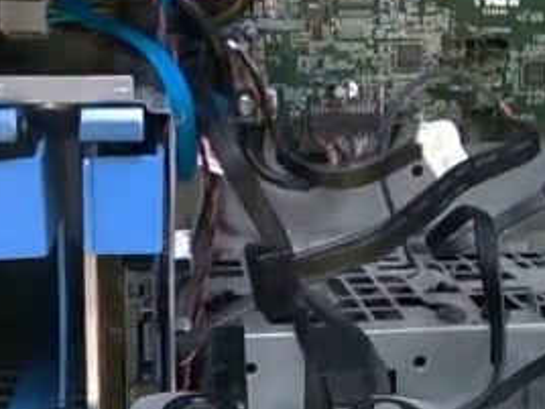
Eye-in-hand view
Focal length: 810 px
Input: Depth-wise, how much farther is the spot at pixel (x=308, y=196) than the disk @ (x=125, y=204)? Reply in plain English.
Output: About 15.7cm further away.
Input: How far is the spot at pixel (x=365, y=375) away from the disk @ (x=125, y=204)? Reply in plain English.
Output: roughly 9.1cm
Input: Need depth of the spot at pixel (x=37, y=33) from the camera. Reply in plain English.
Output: Its depth is about 24.6cm.
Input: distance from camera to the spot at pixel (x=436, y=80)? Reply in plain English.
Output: Estimated at 35.4cm.
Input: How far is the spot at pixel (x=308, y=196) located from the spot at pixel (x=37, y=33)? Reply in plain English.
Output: 15.9cm
